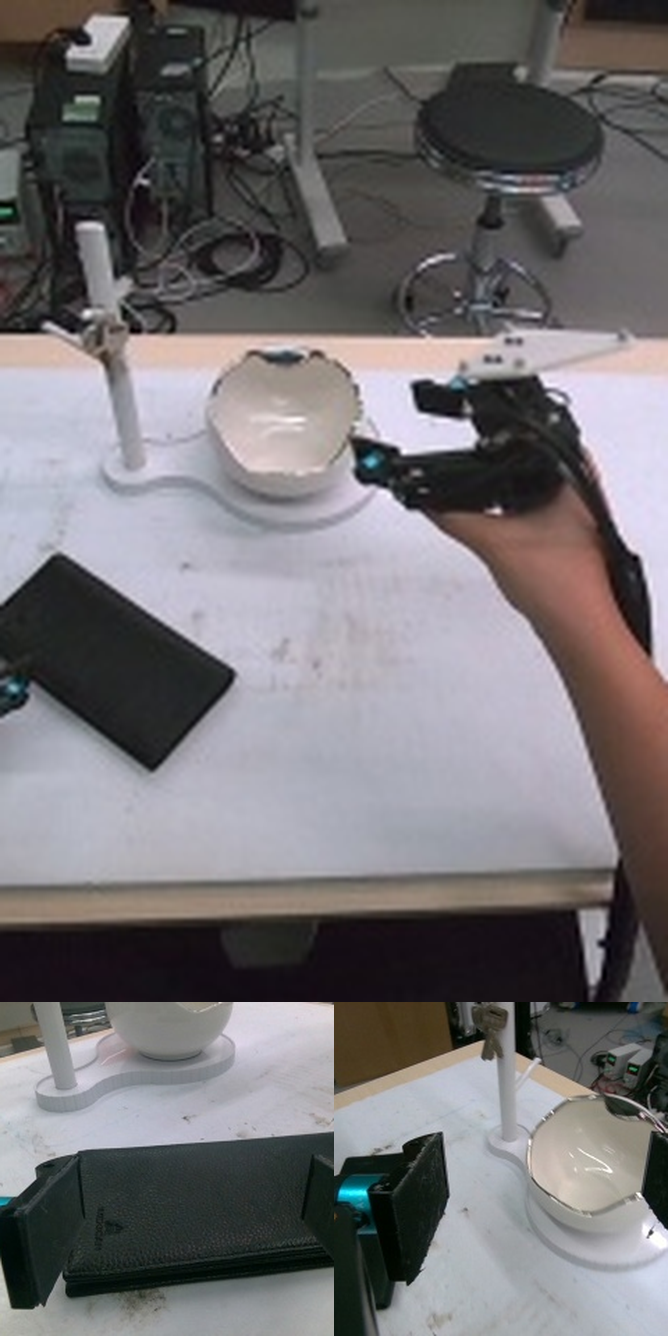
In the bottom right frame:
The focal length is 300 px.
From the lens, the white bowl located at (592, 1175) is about 324 millimetres away.
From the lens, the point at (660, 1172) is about 100 millimetres away.
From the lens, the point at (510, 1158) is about 386 millimetres away.
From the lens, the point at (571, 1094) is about 518 millimetres away.
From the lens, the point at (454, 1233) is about 321 millimetres away.
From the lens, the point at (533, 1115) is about 455 millimetres away.
